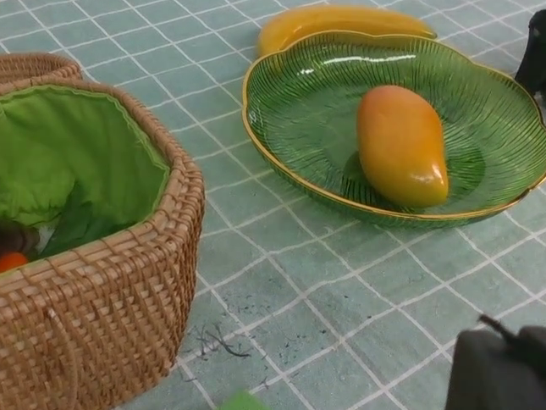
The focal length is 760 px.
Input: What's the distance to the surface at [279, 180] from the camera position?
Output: 60.2 centimeters
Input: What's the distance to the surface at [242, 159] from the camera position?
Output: 61.7 centimeters
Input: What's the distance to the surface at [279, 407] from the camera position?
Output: 46.3 centimeters
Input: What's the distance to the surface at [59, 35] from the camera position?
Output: 72.9 centimeters
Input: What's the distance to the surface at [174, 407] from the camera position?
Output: 44.8 centimeters
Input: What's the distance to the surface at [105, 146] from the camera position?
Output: 45.6 centimeters
